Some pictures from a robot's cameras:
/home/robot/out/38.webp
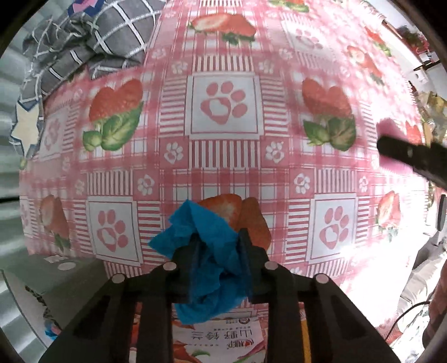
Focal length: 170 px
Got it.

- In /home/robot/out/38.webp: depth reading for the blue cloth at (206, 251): 4.2 inches
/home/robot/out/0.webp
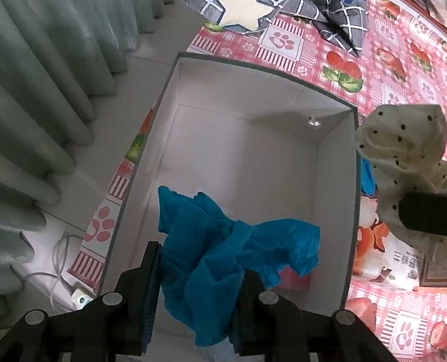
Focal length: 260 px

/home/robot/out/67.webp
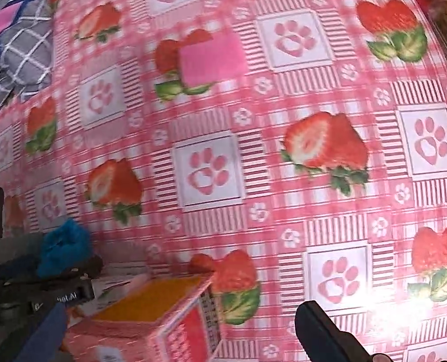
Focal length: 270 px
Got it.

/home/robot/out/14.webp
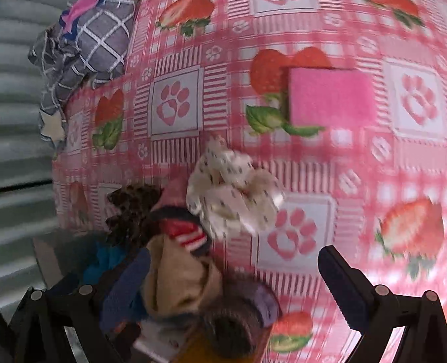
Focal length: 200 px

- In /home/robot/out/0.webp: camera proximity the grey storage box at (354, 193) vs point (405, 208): point (405, 208)
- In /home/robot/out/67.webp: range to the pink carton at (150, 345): 5.3 inches
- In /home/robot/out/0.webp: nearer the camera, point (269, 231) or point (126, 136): point (269, 231)
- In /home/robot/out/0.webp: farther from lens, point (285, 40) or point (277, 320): point (285, 40)
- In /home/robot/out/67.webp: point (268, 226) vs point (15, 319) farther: point (268, 226)
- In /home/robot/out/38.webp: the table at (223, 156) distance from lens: 5.9 inches
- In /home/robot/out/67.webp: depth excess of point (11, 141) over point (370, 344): 5.4 inches
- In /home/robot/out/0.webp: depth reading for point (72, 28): 21.0 inches
